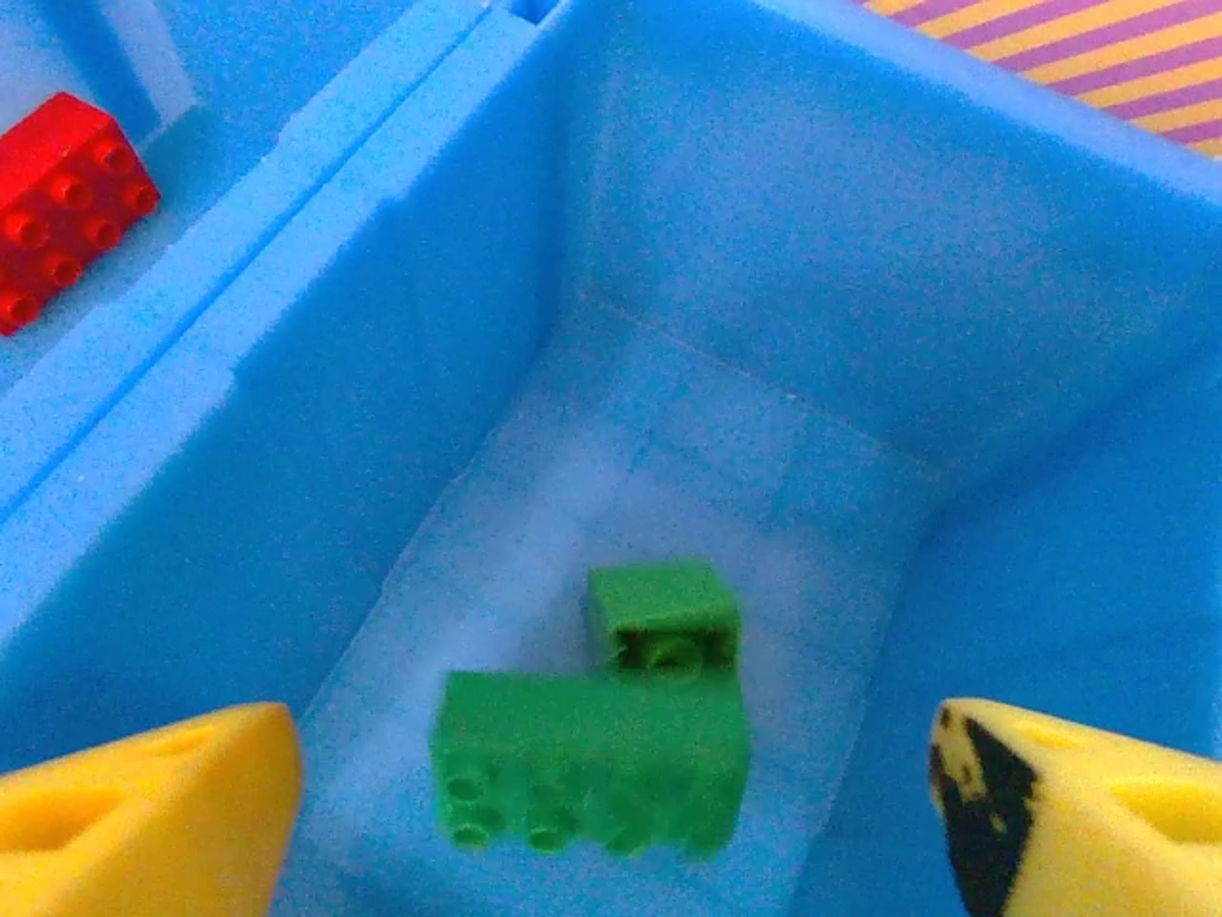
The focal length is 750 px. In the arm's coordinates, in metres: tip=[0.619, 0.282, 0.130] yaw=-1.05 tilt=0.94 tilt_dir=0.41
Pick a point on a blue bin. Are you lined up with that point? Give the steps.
Blue bin: pixel (764, 209)
Spot straight below the gripper: (551, 791)
Error right in the picture ~ 0.040 m
Error up in the picture ~ 0.120 m
Picture right, in the arm's axes = (cos(yaw), sin(yaw)) = (cos(-1.05), sin(-1.05)) = (0.498, -0.867)
Picture up, in the arm's axes = (-sin(yaw), cos(yaw)) = (0.867, 0.498)
Move = error right * picture right + error up * picture up = 0.040 * (0.498, -0.867) + 0.120 * (0.867, 0.498) = (0.124, 0.025) m
Target = tip + move = (0.619, 0.282) + (0.124, 0.025) = (0.743, 0.307) m
Distance to move = sqrt(0.124**2 + 0.025**2) = 0.126 m
Lined up (within 0.02 m)? 0.126 >= 0.02, so no
